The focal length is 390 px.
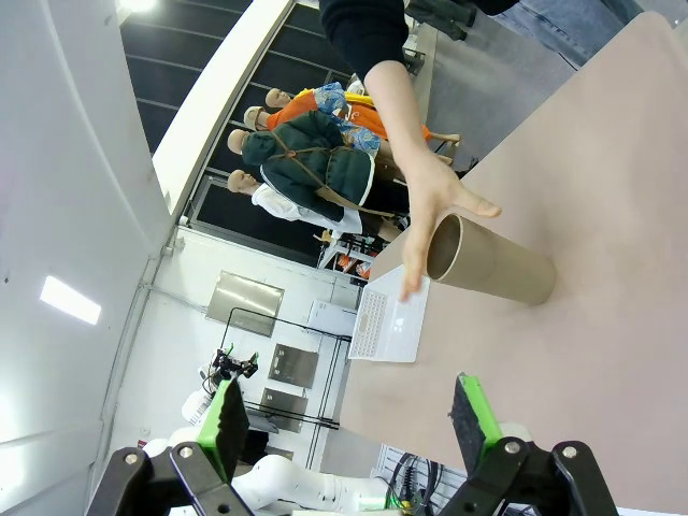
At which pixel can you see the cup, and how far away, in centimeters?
(496,267), 43.8 centimeters

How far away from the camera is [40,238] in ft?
5.314

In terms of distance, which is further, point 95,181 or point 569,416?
point 95,181

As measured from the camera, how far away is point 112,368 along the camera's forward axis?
3.120 metres

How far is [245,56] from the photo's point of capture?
450.2 cm

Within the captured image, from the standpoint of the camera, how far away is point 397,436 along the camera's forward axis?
0.765 metres

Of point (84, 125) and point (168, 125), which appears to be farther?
point (168, 125)

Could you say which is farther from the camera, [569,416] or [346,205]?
[346,205]

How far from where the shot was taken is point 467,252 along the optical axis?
42.6 cm

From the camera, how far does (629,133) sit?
0.371m

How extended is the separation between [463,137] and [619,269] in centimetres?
288.2

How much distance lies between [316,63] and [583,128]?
18.021 feet

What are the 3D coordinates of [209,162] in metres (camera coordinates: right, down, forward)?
(-1.642, -1.290, 4.363)

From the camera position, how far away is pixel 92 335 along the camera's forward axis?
258.4 centimetres

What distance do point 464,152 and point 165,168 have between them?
3020 millimetres

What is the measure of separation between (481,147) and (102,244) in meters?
2.816

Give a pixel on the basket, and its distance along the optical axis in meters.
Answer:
[371, 323], 1.066 meters

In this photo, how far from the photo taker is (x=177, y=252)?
3964mm

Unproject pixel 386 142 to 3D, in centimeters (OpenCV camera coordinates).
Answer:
(26.7, -85.1, 249.1)
